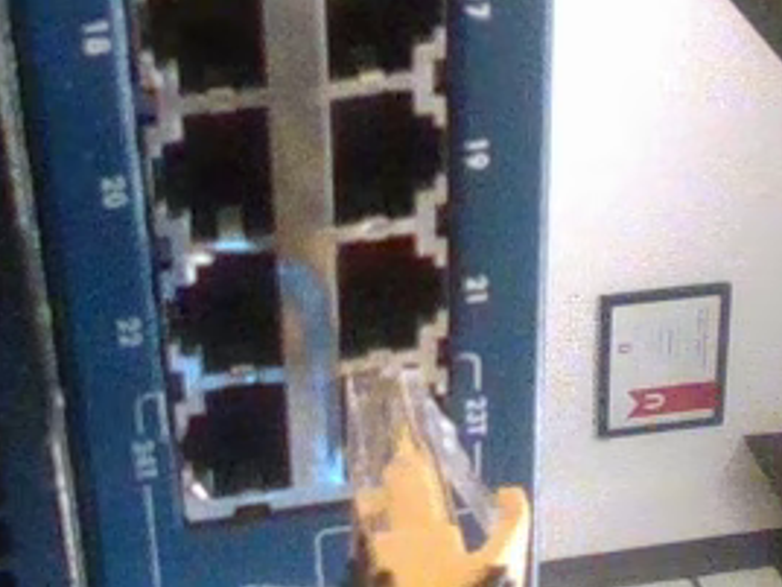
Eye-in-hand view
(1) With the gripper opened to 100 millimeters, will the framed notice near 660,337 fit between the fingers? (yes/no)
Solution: no
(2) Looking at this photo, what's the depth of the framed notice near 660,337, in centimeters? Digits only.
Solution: 347.8
